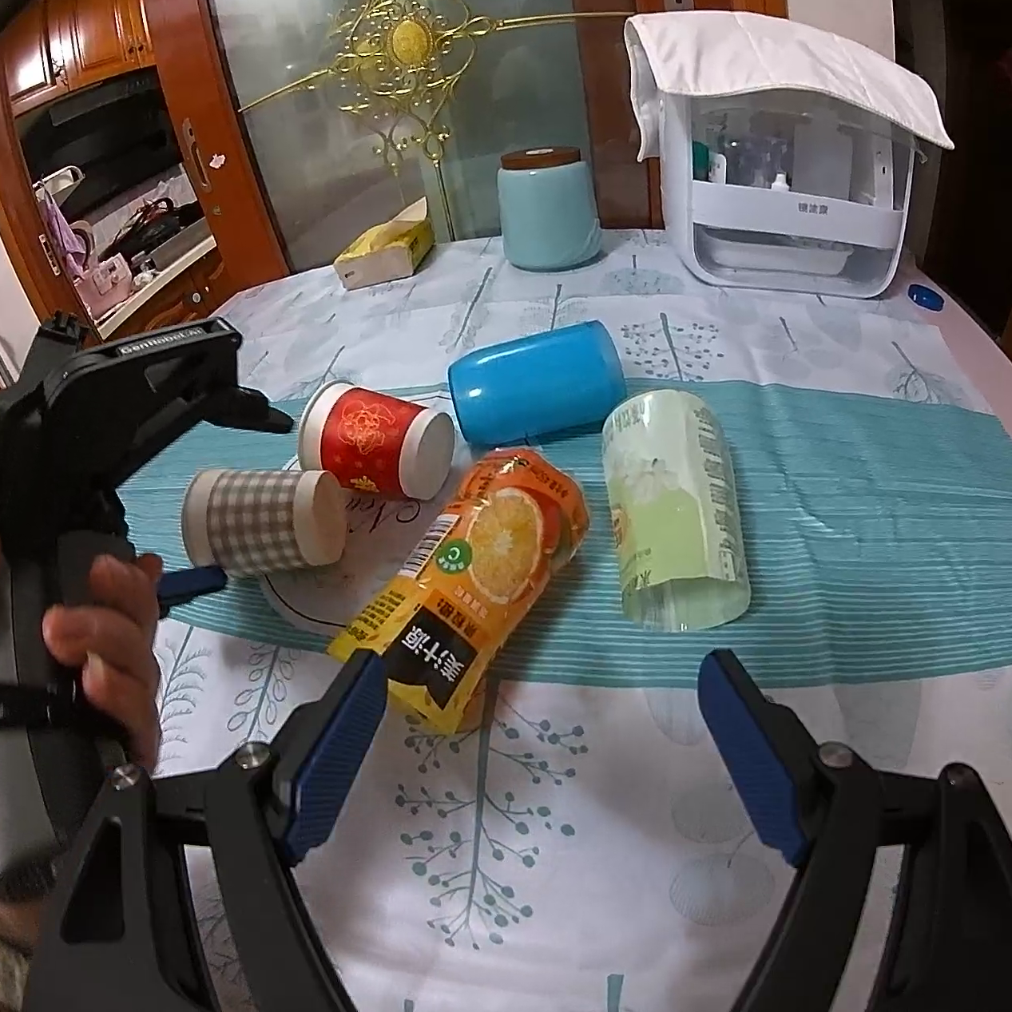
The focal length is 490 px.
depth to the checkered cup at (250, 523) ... 219 millimeters.
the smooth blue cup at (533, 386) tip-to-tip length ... 102 millimeters.
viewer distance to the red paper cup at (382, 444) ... 258 millimeters.
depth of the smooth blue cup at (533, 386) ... 281 millimeters.
